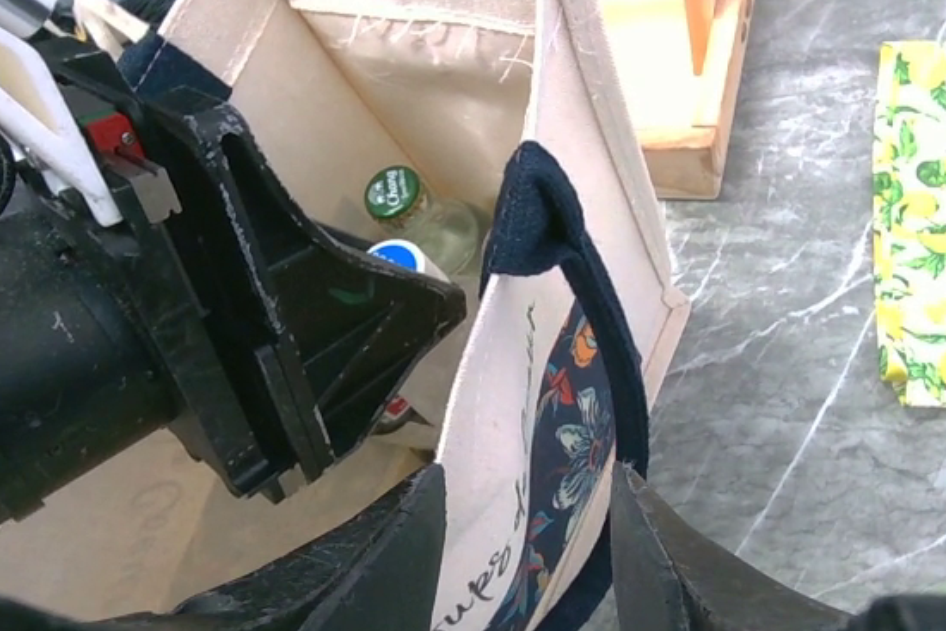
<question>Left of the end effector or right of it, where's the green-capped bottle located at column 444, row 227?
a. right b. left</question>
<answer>b</answer>
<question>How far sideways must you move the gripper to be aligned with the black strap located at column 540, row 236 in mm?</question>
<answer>Right 3 mm</answer>
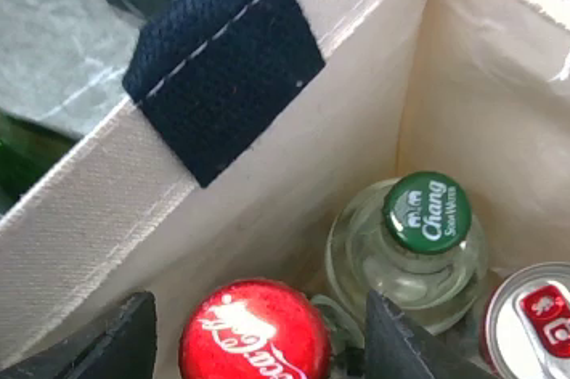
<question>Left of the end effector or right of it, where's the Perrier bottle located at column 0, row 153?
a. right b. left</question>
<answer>b</answer>
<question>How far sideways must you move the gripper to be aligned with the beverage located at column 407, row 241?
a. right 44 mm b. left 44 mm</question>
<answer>a</answer>
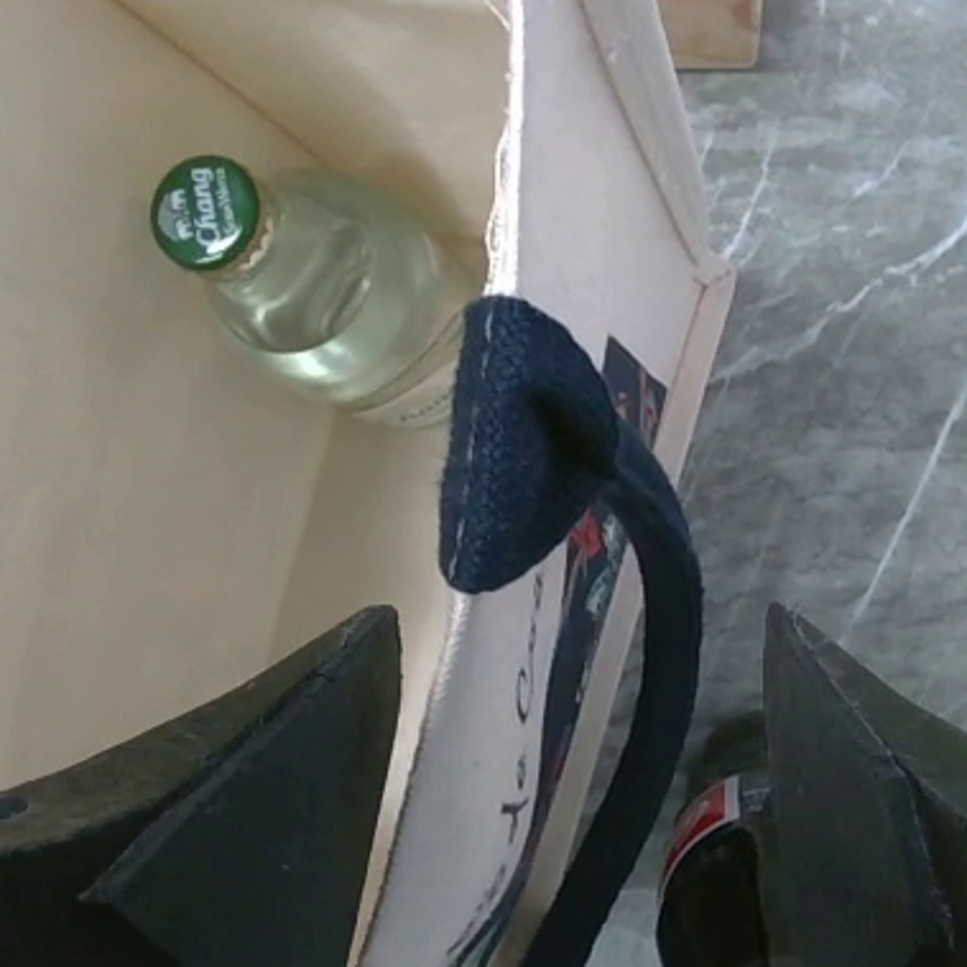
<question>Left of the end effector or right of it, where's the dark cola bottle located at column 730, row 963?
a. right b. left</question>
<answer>a</answer>
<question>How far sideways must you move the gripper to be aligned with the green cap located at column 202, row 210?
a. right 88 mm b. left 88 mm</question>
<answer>b</answer>
